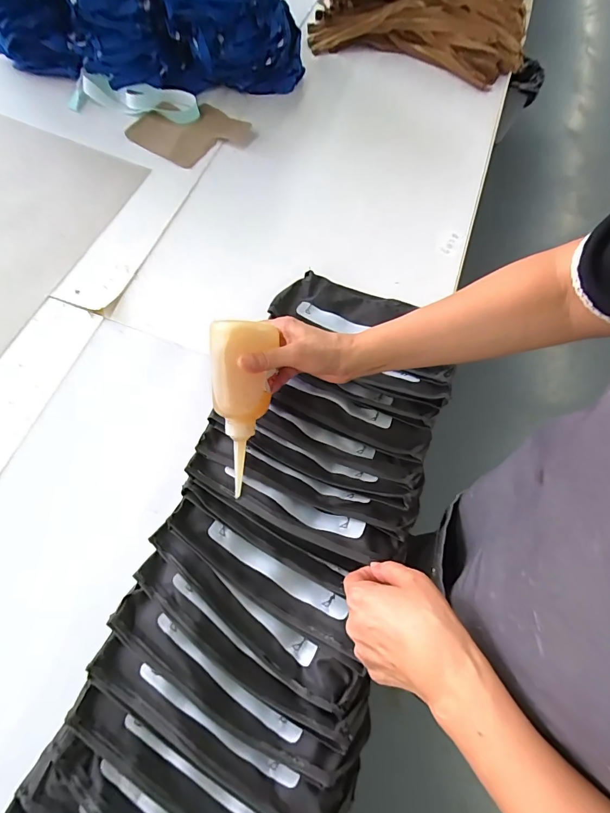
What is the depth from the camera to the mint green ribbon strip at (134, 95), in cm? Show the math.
Edge pixels: (74, 90), (200, 115)
Actual size parallel to the image plane ≈ 22.2 cm
Apparent size = √((200 - 74)² + (115 - 90)²) = 128 px
Focal length ≈ 390 px
Depth = focal length × actual size / apparent size = 390 × 22.2 / 128 = 67.6 cm
